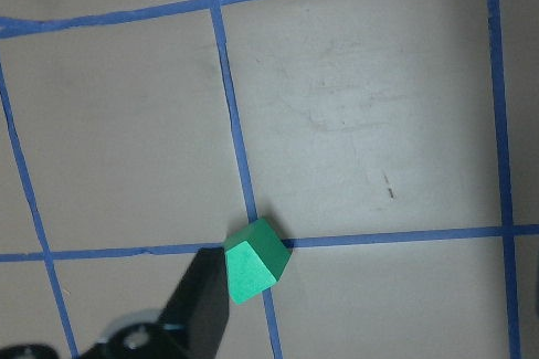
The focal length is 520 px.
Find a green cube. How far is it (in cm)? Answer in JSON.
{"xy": [255, 253], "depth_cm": 45.5}
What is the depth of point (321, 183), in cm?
48.6
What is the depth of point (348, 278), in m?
0.51
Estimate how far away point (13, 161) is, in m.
0.53
